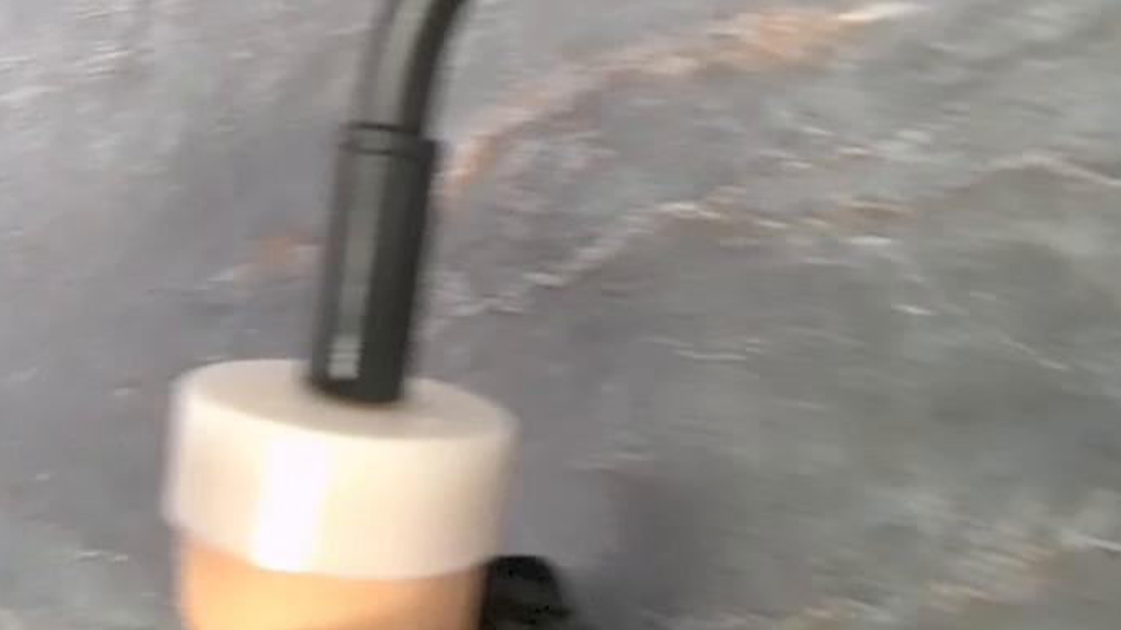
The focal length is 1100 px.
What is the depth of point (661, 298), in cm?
19.9
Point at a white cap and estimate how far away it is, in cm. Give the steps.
Pixel: (316, 482)
Endpoints: (170, 450), (505, 498)
Size in the image = √((505 - 170)² + (498 - 450)²) = 338 px
Real size ≈ 4.5 cm
Distance from the camera = focal length × real size / size in the image = 1100 × 4.5 / 338 = 14.6 cm
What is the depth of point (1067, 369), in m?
0.153
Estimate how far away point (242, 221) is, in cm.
29.0
